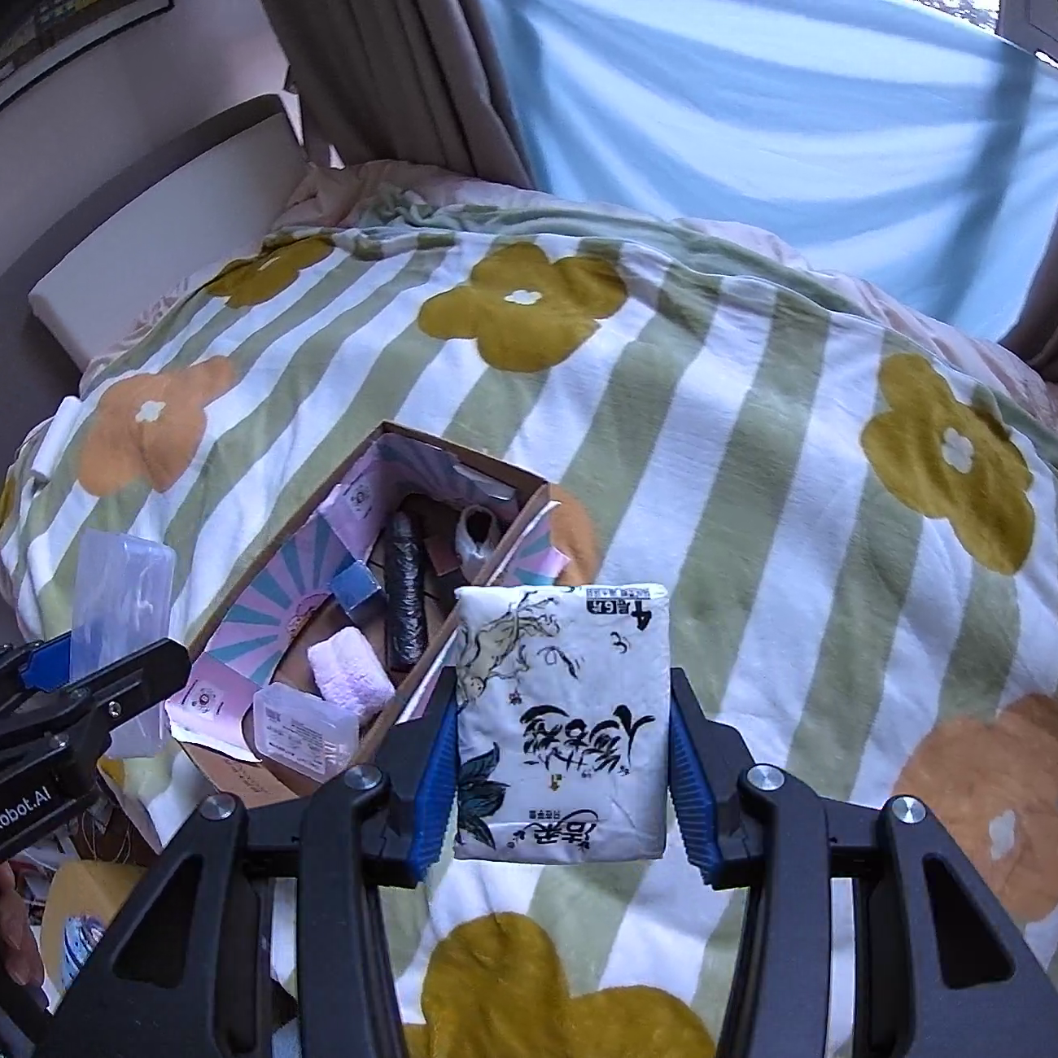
When shrinking the frame from the right edge only, which survives the crop longest, the pink towel roll located at x=352, y=677 or the white tissue pack located at x=565, y=674?
The pink towel roll

To drag the pink towel roll located at x=352, y=677 toward the centre of the photo, which way should it be pulled, right or left?
Right

Suppose scene points in front of the lens get negative z values. Which object's z is the maximum of the two, the pink towel roll located at x=352, y=677 or the white tissue pack located at x=565, y=674?
The white tissue pack

